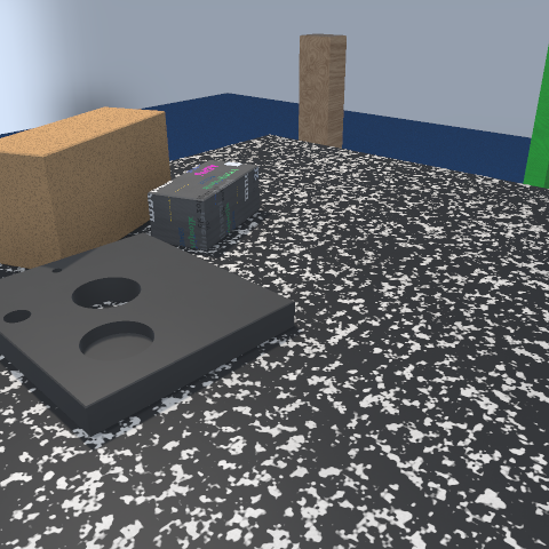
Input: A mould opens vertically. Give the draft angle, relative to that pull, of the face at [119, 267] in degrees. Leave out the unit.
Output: 90
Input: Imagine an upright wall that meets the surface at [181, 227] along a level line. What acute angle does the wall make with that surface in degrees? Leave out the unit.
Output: 0
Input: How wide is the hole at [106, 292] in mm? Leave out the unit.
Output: 32
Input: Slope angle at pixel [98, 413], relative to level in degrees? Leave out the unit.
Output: 90
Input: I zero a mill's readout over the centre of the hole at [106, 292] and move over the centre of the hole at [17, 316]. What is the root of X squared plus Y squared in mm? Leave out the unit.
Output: 41
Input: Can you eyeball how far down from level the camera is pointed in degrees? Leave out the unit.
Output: 26
